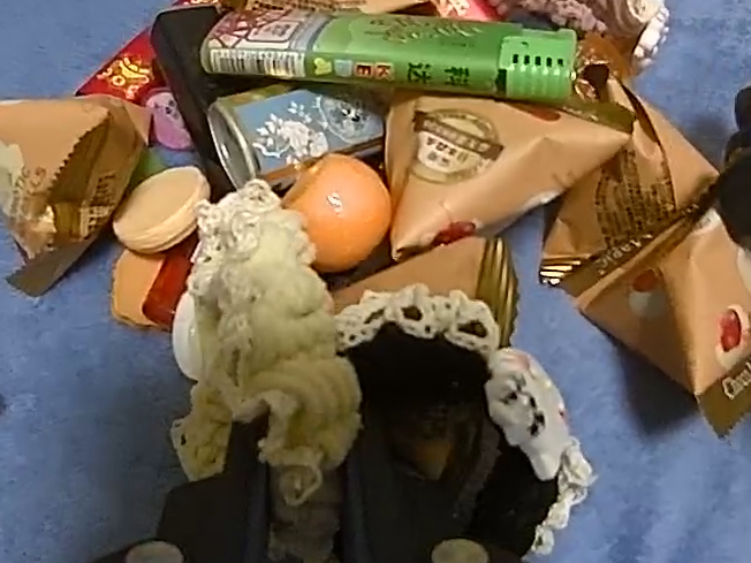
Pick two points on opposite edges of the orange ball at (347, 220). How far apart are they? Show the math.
Actual size ≈ 2.2 cm
Edges: (316, 160), (367, 258)
Apparent size = sqrt((367 - 316)^2 + (258 - 160)^2) = 110 px
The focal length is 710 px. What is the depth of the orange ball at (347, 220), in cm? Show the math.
Distance from the camera = focal length * actual size / apparent size = 710 * 2.2 / 110 = 14.2 cm
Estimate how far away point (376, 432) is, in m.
0.108
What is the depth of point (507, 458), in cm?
11.1
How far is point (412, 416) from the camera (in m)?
0.118
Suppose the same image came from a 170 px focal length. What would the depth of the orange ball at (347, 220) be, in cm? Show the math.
Distance from the camera = focal length * actual size / apparent size = 170 * 2.2 / 110 = 3.4 cm
